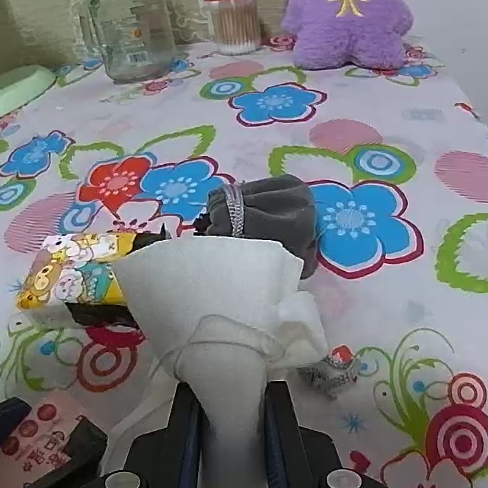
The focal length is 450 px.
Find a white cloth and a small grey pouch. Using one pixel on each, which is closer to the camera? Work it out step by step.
White cloth: pixel (223, 312), depth ≈ 11.4 cm
Small grey pouch: pixel (275, 208), depth ≈ 20.1 cm
Compare the depths: 11.4 < 20.1
Closer: white cloth
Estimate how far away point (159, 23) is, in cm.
42.7
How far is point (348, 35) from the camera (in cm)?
38.2
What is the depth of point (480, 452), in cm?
14.0
